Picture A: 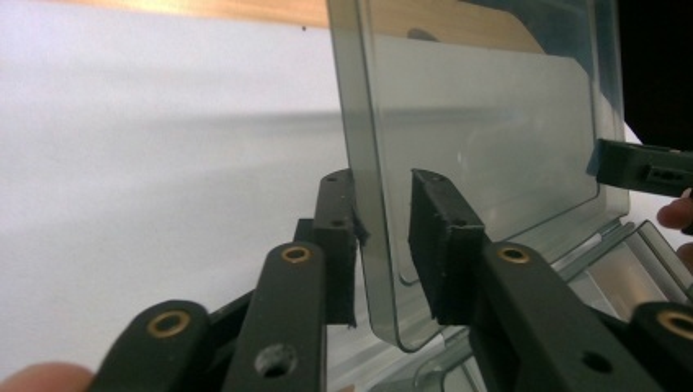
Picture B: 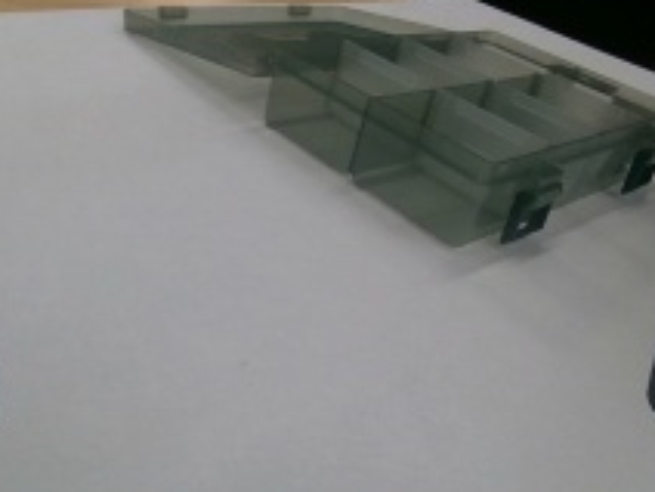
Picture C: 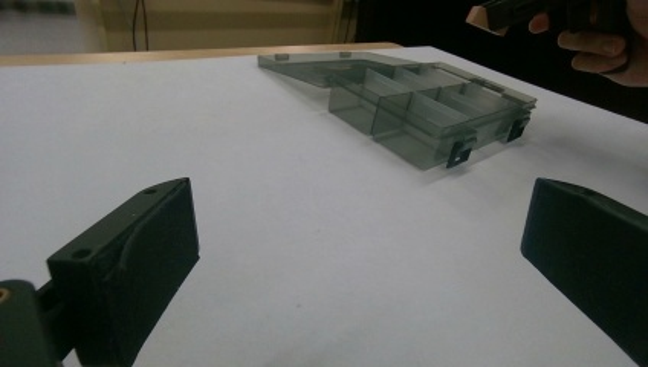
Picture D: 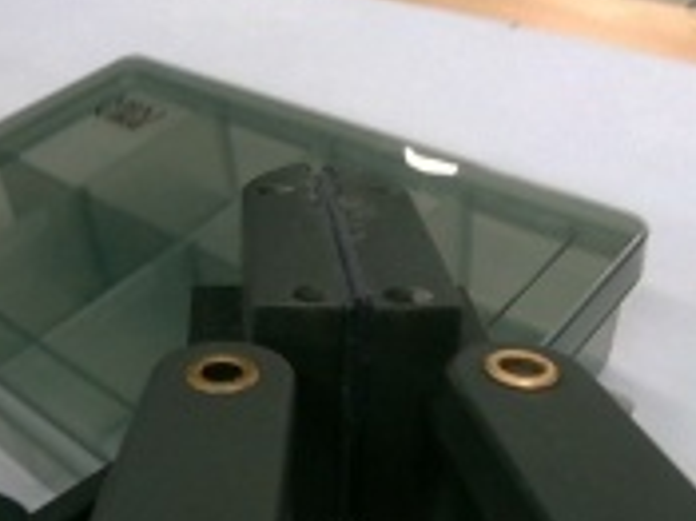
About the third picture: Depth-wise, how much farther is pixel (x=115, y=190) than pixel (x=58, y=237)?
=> Around 3.5 cm
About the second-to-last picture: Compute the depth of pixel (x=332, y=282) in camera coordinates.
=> Around 16.9 cm
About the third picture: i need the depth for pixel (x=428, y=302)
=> Around 16.8 cm
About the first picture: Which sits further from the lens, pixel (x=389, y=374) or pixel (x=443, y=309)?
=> Pixel (x=389, y=374)
